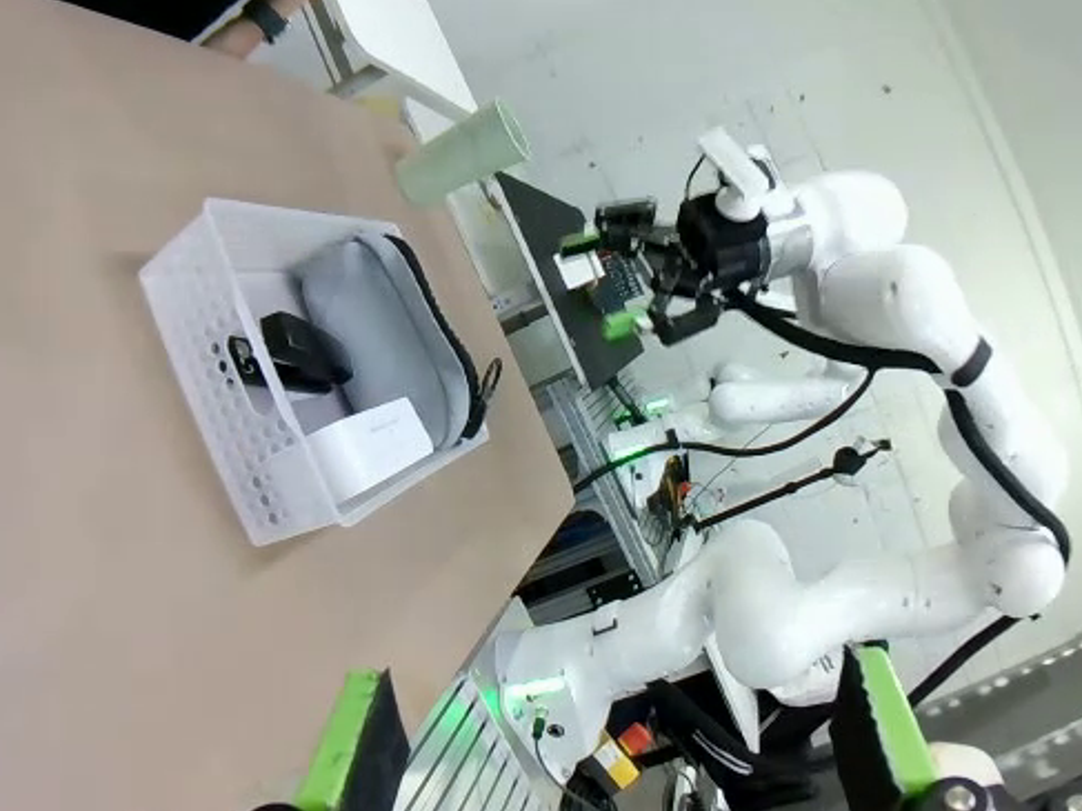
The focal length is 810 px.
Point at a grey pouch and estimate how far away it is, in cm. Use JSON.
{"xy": [367, 296], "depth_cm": 63.7}
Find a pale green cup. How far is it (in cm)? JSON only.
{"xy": [485, 143], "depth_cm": 95.3}
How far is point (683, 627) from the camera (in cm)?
92.8
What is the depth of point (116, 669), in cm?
34.1
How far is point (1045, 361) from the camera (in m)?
3.06
